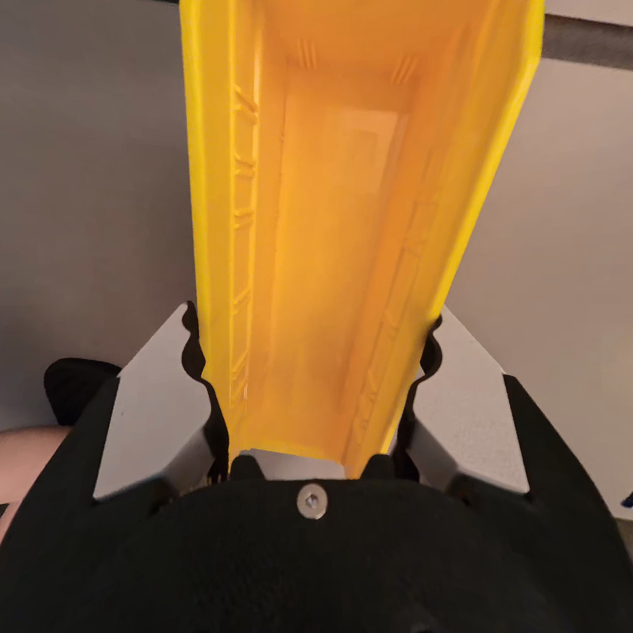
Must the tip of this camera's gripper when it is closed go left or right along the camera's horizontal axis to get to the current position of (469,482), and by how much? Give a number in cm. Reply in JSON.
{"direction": "right", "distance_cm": 3.5}

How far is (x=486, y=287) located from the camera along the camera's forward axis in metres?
0.288

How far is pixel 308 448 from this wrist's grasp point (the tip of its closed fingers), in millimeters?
153

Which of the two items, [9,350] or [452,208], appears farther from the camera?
[9,350]

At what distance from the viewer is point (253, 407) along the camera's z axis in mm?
227

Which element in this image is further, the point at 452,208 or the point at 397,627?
the point at 452,208

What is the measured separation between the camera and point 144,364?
0.087m

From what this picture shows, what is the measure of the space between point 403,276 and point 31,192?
37.8 cm

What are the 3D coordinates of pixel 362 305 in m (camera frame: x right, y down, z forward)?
(0.038, -0.009, 0.219)

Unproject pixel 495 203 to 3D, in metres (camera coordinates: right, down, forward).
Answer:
(0.171, -0.108, 0.253)

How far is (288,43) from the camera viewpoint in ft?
0.468

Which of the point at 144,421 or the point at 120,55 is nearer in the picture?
the point at 144,421

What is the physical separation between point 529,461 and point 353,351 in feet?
0.565

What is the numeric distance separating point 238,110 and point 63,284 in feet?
1.100

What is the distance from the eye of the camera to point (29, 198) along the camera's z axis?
0.276m

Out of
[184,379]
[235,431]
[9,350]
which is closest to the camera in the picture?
[184,379]

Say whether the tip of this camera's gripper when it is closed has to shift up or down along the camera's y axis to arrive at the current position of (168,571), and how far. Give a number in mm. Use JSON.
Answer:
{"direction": "down", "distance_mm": 53}

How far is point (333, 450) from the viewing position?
23.4 centimetres

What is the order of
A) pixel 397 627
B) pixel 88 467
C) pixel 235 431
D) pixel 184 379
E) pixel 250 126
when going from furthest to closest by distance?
pixel 235 431 → pixel 250 126 → pixel 184 379 → pixel 88 467 → pixel 397 627

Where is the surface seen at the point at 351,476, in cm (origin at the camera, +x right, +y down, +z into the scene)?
(2.6, 12.0, 19.8)

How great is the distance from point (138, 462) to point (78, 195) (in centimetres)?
33.2

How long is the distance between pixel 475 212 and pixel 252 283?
0.125 meters

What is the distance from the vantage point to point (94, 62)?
0.225m

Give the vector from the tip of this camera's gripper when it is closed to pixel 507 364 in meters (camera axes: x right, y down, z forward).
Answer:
(0.237, 0.072, 0.174)

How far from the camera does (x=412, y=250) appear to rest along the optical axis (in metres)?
0.136

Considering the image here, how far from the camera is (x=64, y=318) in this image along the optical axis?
33.5cm

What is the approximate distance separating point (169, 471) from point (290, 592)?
35mm
